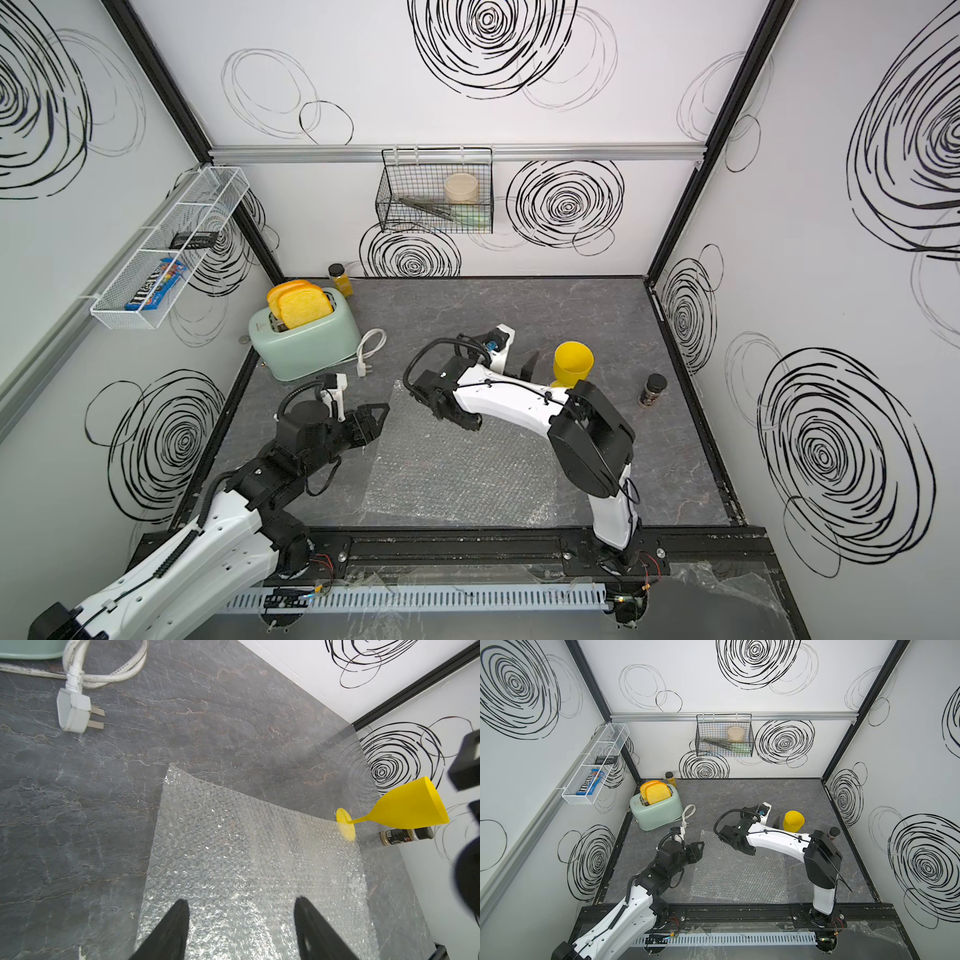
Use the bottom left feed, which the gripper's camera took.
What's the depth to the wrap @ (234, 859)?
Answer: 25.3 cm
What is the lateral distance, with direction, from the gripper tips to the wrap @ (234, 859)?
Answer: 0.7 cm left
